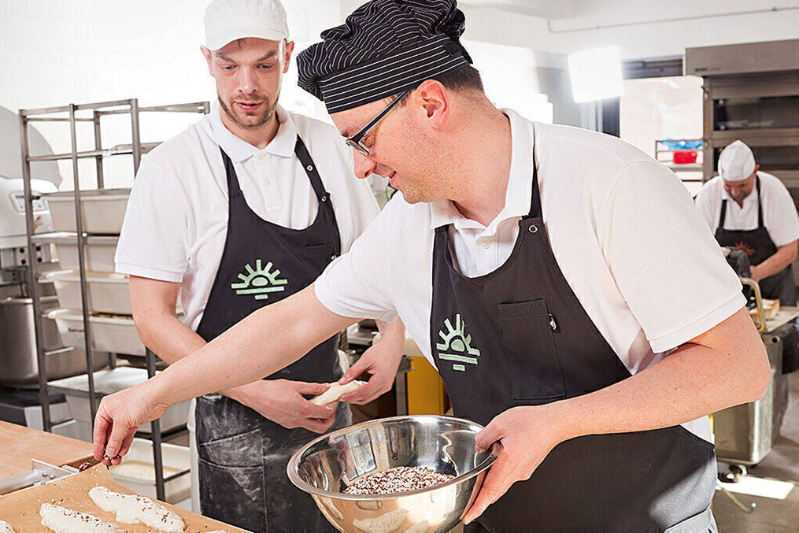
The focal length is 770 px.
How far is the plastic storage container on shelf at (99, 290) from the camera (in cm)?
301.8
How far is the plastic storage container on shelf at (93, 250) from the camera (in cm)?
303.1
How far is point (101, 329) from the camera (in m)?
3.064
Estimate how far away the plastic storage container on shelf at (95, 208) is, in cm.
298.8
